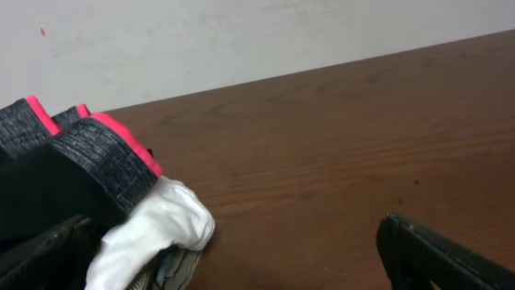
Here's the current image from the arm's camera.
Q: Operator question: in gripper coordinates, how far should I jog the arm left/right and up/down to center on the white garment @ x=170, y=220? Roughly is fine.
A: left 5 cm, down 11 cm
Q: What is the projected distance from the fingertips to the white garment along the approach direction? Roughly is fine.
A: 11 cm
